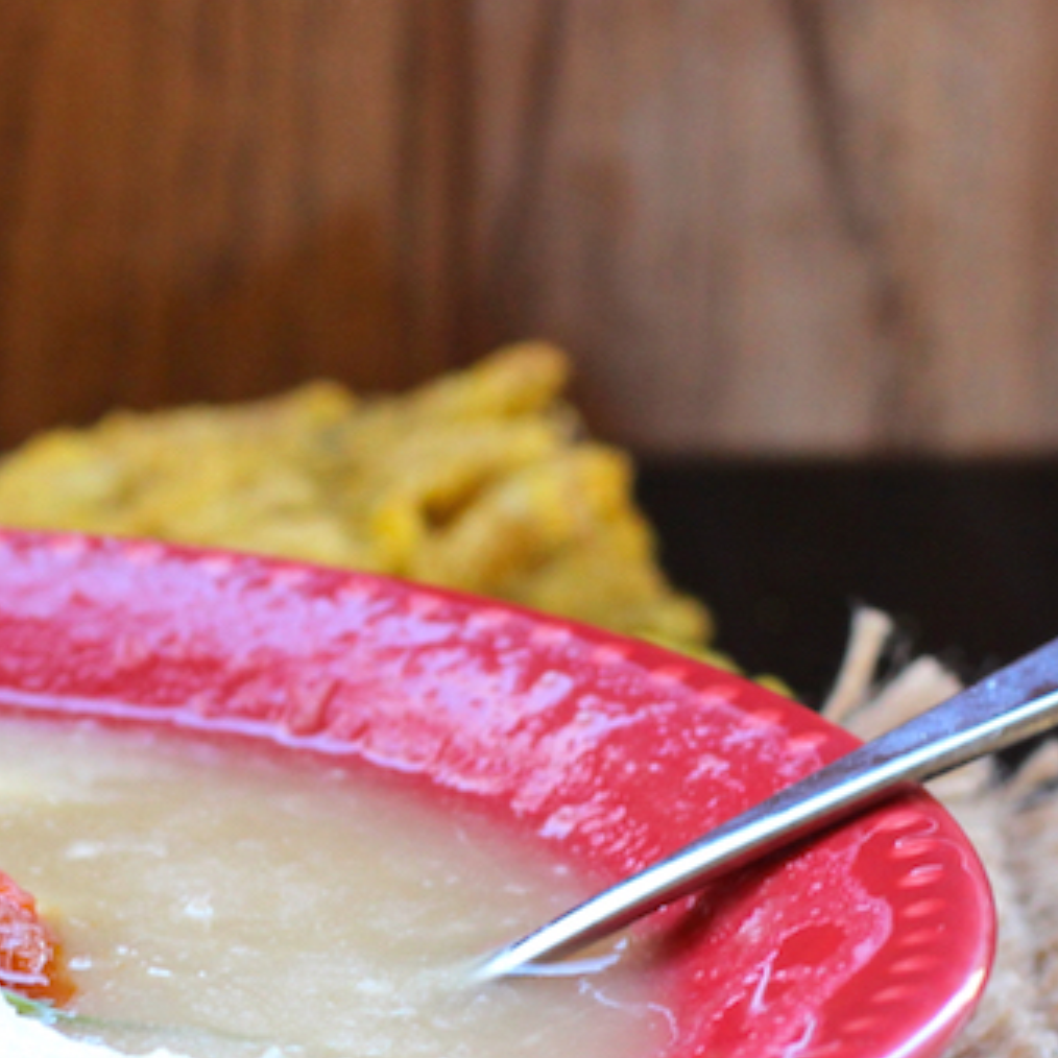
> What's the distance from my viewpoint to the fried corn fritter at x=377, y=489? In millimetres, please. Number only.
648
